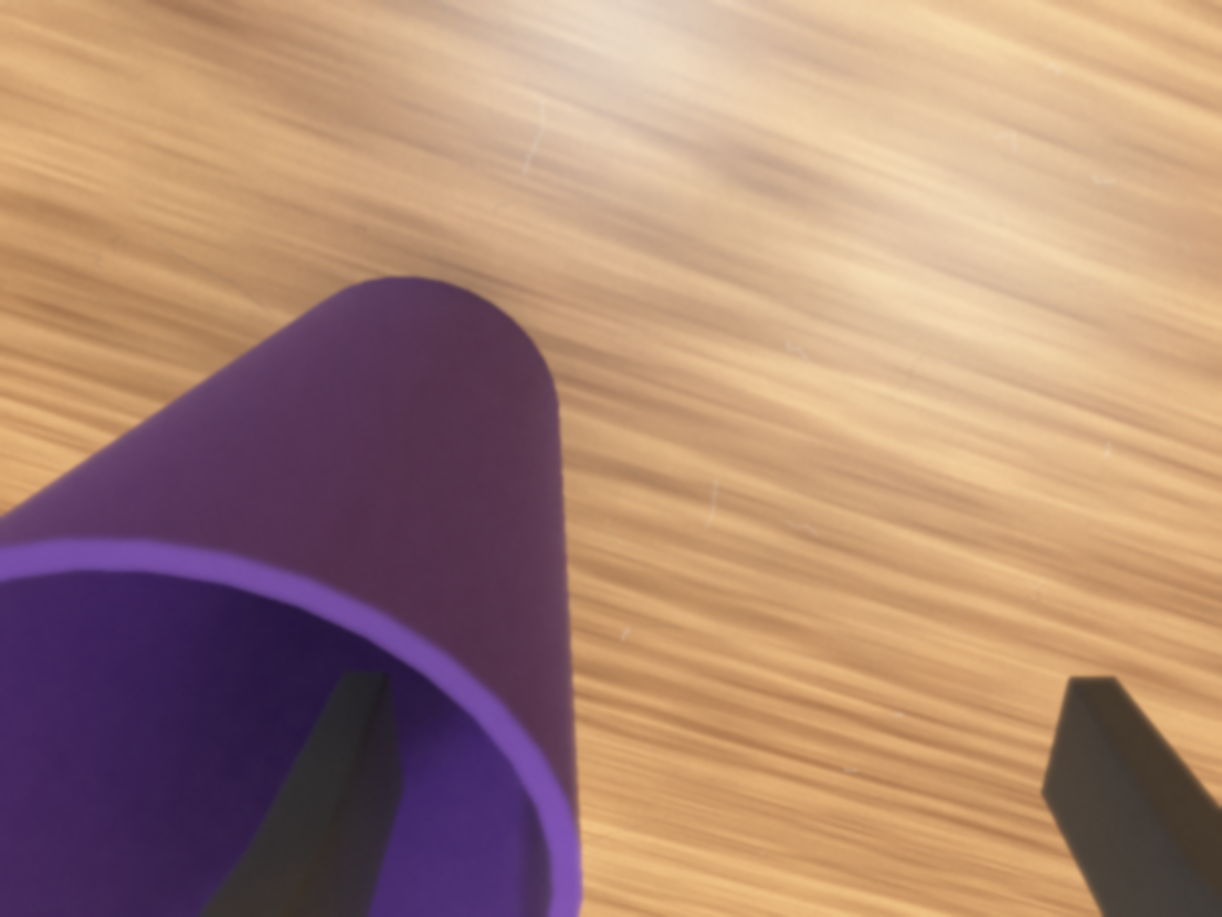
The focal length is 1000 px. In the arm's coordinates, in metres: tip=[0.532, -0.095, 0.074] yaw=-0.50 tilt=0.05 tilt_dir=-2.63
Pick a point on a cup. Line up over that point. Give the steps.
Cup: at (218, 688)
Going straight down, the gripper lands at: (697, 389)
Gap right in the image ~ -0.074 m
Gap up in the image ~ -0.027 m
Image right, in the arm's axes = (cos(yaw), sin(yaw)) = (cos(-0.50), sin(-0.50)) = (0.878, -0.479)
Image up, in the arm's axes = (-sin(yaw), cos(yaw)) = (0.479, 0.878)
Move = gap right * image right + gap up * image up = -0.074 * (0.878, -0.479) + (-0.027) * (0.479, 0.878) = (-0.078, 0.012) m
New position = tip + move = (0.532, -0.095) + (-0.078, 0.012) = (0.454, -0.083) m
Length of the move = sqrt((-0.078)**2 + 0.012**2) = 0.079 m
Lined up before moving (within 0.02 m)? 0.079 >= 0.02, so no
